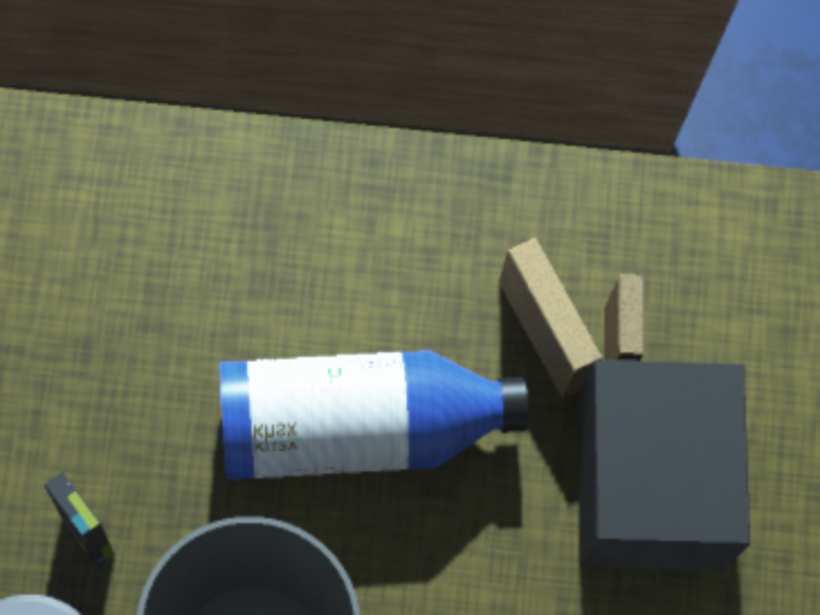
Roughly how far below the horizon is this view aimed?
About 71 degrees
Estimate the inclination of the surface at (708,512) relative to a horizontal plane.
About 0 degrees
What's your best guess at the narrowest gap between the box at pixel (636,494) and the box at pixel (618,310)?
About 0.7 centimetres
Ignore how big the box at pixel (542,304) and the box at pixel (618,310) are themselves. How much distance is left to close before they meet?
About 0.8 centimetres
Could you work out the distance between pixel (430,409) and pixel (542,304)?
About 8.9 centimetres
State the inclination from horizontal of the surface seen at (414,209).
About 0 degrees
